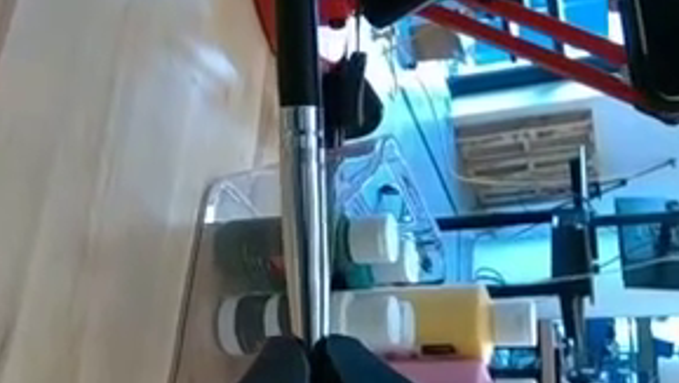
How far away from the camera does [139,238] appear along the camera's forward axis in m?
0.367

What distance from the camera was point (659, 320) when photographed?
12.826ft

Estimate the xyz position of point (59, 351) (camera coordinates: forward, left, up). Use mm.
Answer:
(301, 116, -66)

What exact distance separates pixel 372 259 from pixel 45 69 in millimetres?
196

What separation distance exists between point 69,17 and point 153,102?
0.072 m

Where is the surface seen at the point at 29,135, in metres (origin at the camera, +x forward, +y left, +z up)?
(0.298, 0.126, 0.023)

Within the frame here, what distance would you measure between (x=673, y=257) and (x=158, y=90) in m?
3.763

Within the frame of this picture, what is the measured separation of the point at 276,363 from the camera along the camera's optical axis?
9.2 centimetres

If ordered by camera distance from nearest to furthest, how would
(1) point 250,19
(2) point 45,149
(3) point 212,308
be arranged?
(2) point 45,149 → (3) point 212,308 → (1) point 250,19

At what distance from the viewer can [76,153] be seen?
32.7 centimetres

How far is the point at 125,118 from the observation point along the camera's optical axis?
14.47 inches

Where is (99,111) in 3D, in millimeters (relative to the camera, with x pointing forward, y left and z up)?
(348, 113, 37)

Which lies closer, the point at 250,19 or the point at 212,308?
the point at 212,308

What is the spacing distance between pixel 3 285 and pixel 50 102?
83 millimetres

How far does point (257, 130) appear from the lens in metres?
0.523

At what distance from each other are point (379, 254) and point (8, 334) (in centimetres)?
20.2

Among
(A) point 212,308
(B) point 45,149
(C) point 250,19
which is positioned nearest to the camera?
(B) point 45,149

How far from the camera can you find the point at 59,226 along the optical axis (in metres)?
0.311

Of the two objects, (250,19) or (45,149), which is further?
(250,19)

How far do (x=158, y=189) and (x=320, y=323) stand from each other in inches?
11.85

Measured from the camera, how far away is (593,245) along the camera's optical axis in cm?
378.5

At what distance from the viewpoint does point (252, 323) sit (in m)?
0.421
